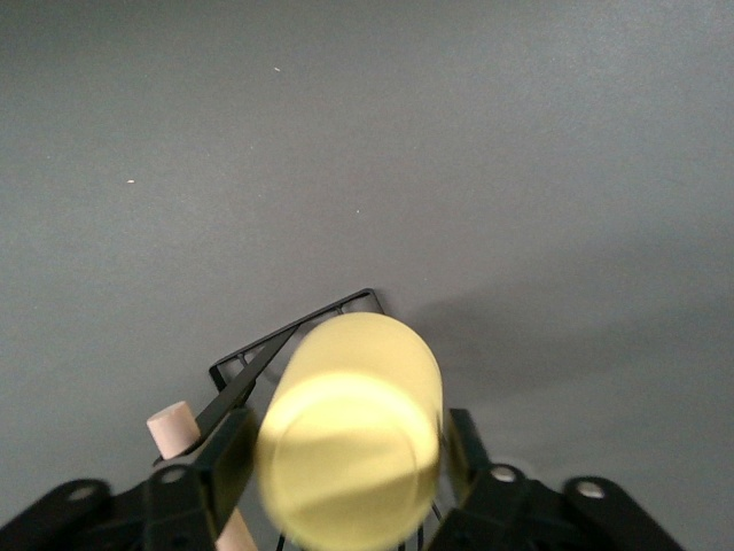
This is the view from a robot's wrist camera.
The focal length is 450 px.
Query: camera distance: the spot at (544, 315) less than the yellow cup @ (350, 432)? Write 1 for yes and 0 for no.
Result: 0
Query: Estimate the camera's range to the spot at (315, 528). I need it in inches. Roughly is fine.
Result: ~5 inches
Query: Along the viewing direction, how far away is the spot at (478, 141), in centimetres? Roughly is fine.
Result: ~30 centimetres
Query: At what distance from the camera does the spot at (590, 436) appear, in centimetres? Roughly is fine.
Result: ~32 centimetres
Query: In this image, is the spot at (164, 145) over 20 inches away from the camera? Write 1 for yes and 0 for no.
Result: 0
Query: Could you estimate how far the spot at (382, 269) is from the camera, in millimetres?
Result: ~314 millimetres
